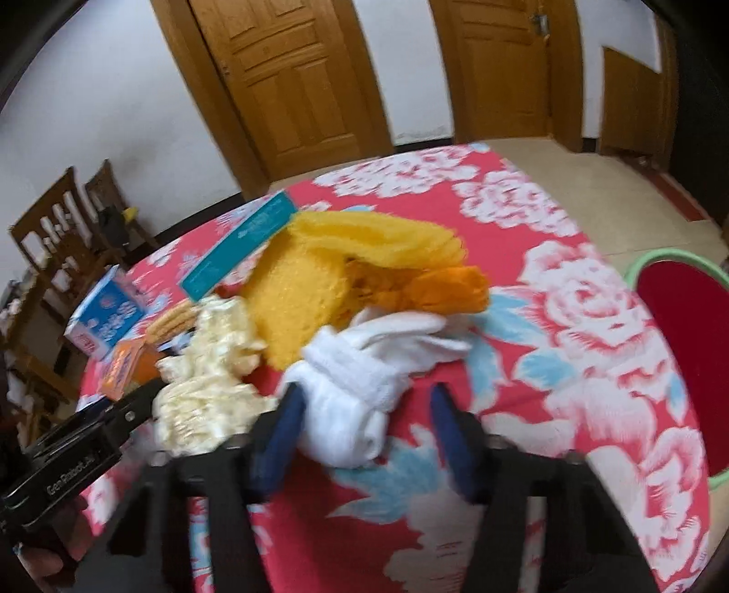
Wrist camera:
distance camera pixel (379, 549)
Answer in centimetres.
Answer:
9.0 centimetres
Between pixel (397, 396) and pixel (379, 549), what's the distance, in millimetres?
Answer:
72 millimetres
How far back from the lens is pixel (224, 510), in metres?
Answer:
0.049 metres
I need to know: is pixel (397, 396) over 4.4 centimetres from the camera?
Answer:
Yes
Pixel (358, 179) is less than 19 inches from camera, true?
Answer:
Yes
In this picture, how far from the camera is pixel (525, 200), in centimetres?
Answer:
19.9 centimetres
